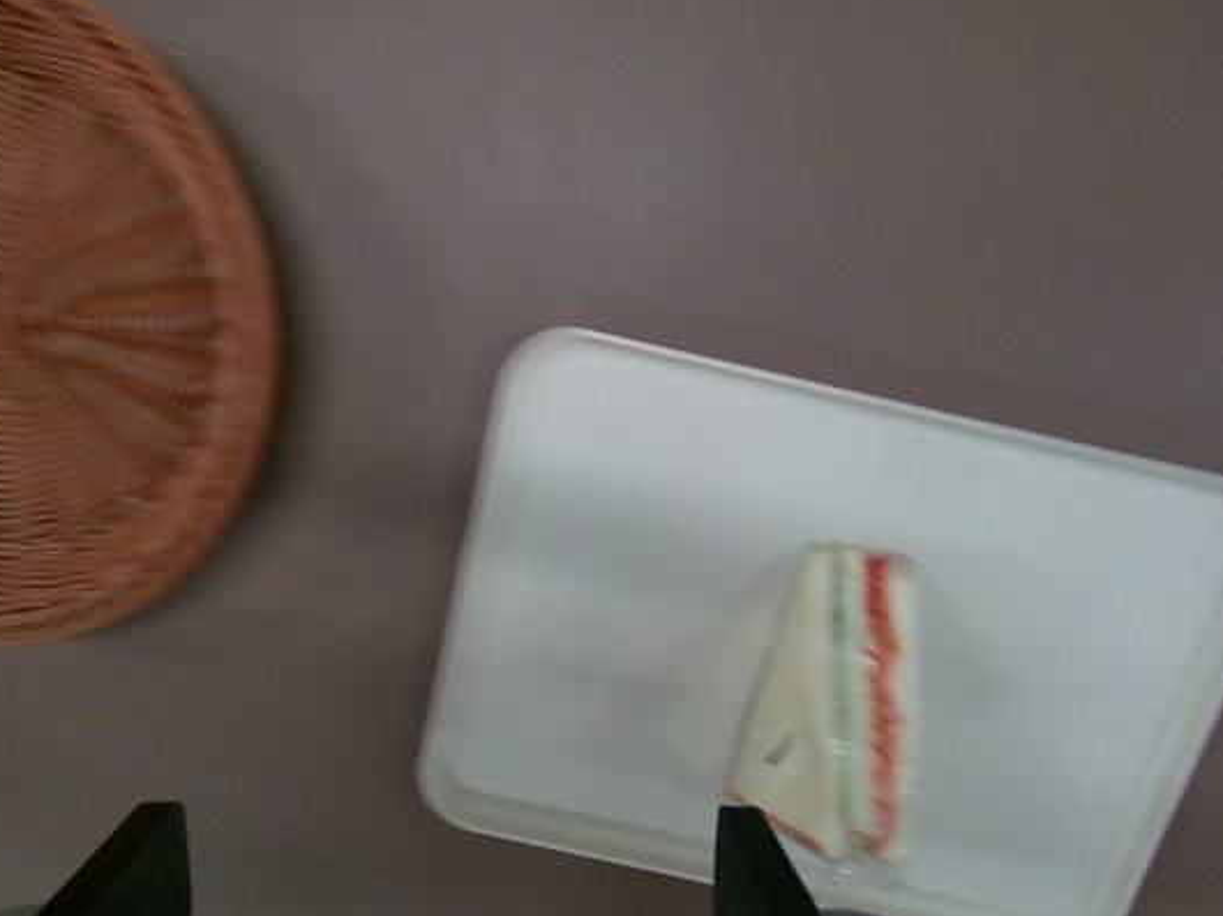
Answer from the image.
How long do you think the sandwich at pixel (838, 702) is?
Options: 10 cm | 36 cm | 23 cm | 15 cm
15 cm
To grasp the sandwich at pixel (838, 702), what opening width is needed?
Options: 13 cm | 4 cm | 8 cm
8 cm
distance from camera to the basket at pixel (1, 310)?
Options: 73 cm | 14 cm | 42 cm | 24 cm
42 cm
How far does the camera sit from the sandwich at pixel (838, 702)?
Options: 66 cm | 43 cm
43 cm
